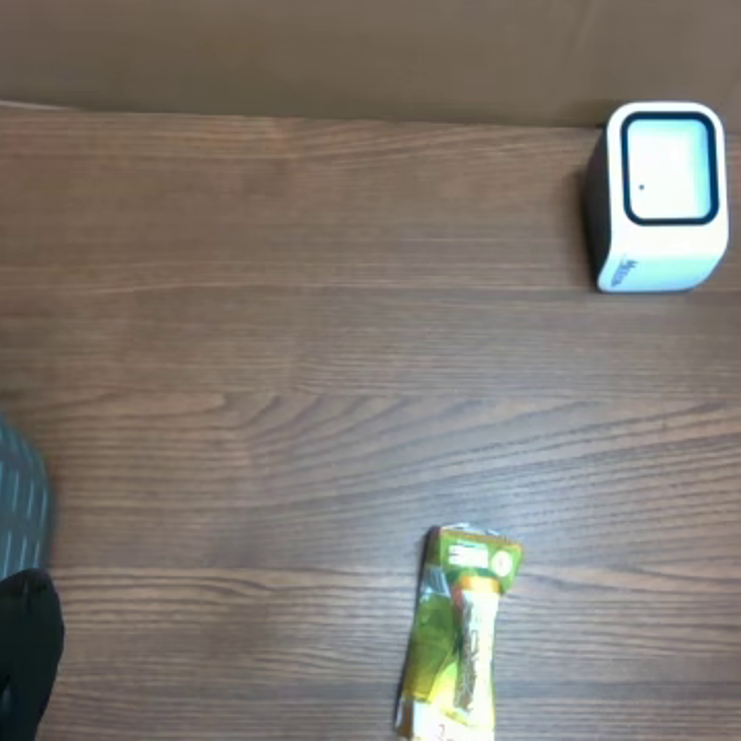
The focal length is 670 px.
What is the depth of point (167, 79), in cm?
55.9
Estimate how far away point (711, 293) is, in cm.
54.0
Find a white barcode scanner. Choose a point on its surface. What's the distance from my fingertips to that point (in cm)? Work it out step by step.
Where the fingertips would meet: at (395, 609), depth ≈ 9.5 cm
White barcode scanner: at (655, 175), depth ≈ 48.6 cm
Ahead = object depth − fingertip depth = 48.6 − 9.5 = 39.1 cm
Right of the fingertips ≈ 18.6 cm
Down from the fingertips ≈ -17.8 cm
Distance = √(ahead² + right² + down²) = √(39.1² + 18.6² + (-17.8)²) = 46.8 cm
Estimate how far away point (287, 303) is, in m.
0.516
